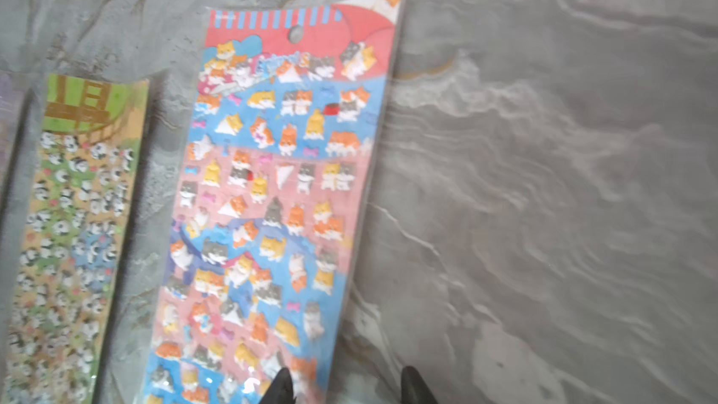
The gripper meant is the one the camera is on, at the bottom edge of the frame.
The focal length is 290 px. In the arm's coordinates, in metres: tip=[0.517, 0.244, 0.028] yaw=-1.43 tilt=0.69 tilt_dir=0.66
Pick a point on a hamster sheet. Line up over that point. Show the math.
Hamster sheet: pixel (267, 218)
Spot straight below the gripper: (361, 374)
Error right in the picture ≈ -0.042 m
Error up in the picture ≈ 0.055 m
Picture right, in the arm's axes = (cos(yaw), sin(yaw)) = (cos(-1.43), sin(-1.43)) = (0.140, -0.990)
Picture up, in the arm's axes = (-sin(yaw), cos(yaw)) = (0.990, 0.140)
Move = error right × picture right + error up × picture up = -0.042 × (0.140, -0.990) + 0.055 × (0.990, 0.140) = (0.049, 0.049) m
Goal = tip + move = (0.517, 0.244) + (0.049, 0.049) = (0.566, 0.293) m
Length of the move = √(0.049² + 0.049²) = 0.069 m
Lined up before the move (within 0.02 m)? 0.069 ≥ 0.02, so no
